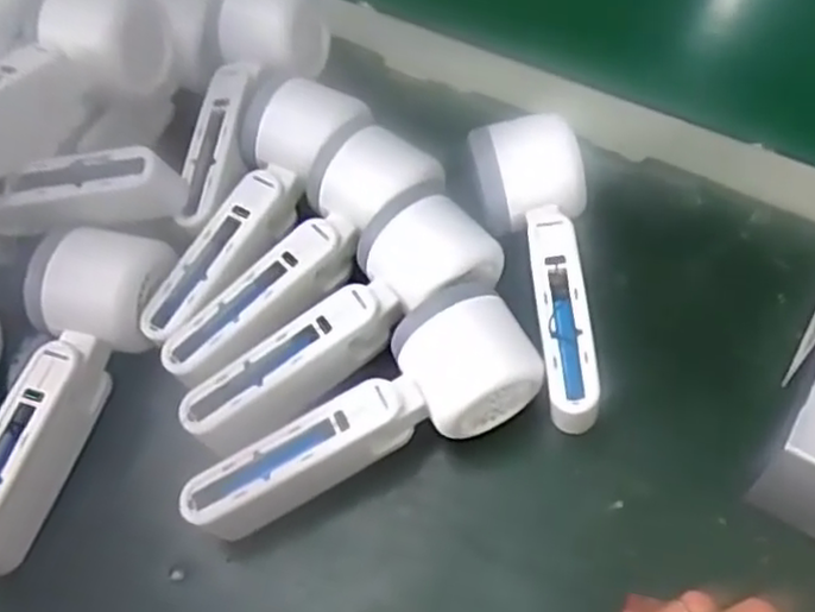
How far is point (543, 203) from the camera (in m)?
0.376
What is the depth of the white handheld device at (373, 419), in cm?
37.1
